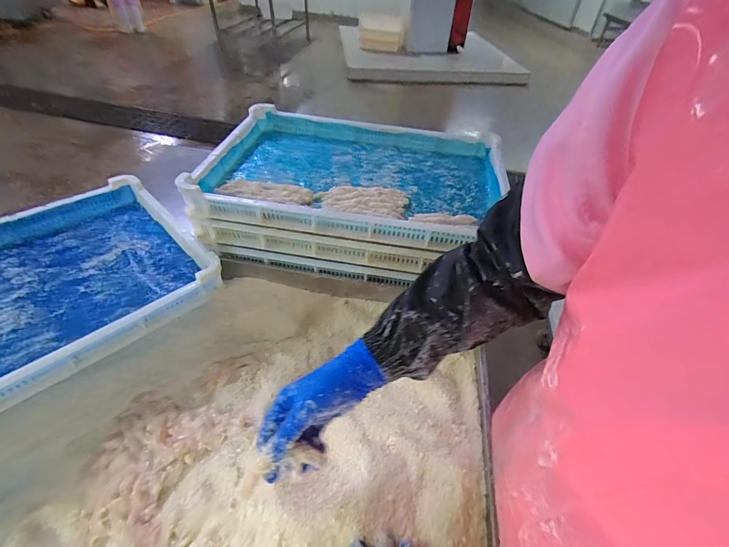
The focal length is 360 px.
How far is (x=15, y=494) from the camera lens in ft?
1.57

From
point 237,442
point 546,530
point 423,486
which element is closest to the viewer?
point 546,530

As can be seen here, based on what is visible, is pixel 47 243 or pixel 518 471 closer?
pixel 518 471

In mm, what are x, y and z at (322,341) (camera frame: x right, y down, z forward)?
(-76, 125, 655)

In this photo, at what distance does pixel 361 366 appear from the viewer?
0.39 meters

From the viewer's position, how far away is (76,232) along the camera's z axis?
2.354 feet

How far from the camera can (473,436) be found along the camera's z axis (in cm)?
50.9

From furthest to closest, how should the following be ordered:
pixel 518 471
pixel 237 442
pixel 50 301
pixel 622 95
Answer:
pixel 50 301 → pixel 237 442 → pixel 518 471 → pixel 622 95

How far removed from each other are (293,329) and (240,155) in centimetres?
41.1

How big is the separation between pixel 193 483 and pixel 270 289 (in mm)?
356

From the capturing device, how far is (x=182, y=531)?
1.465ft

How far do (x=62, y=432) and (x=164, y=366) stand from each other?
0.517 ft

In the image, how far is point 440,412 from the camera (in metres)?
0.54

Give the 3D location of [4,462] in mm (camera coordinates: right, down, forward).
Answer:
(-510, 267, 505)

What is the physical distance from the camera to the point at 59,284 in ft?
2.02

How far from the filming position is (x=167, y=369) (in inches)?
23.50

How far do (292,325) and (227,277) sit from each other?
176mm

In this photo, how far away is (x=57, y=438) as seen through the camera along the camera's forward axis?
0.53m

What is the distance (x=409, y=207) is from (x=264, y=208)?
271mm

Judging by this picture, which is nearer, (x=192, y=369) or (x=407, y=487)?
(x=407, y=487)

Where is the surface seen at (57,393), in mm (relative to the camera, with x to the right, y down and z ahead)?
(-493, 192, 574)

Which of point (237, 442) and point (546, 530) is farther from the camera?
point (237, 442)

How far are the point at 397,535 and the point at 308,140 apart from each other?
818 millimetres
